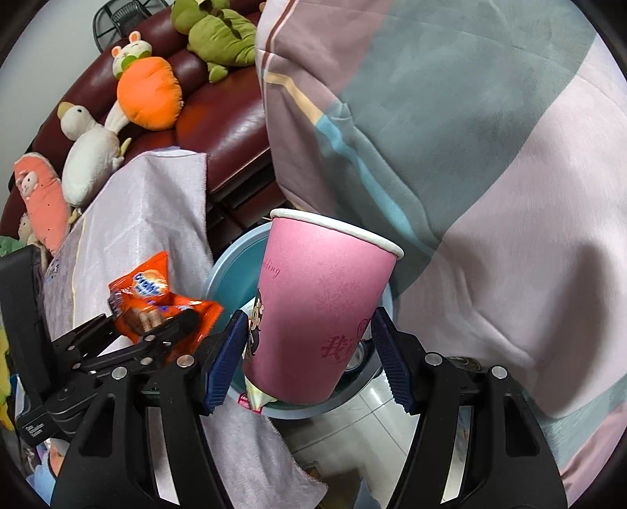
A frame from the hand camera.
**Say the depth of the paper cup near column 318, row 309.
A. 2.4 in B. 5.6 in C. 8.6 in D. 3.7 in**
D

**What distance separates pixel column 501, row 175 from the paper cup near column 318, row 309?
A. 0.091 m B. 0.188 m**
A

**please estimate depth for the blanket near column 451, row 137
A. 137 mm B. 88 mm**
B

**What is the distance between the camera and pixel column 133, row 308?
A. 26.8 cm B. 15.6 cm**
B

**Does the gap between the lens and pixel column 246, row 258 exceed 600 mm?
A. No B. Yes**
A

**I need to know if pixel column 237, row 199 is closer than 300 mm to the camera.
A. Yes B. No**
B

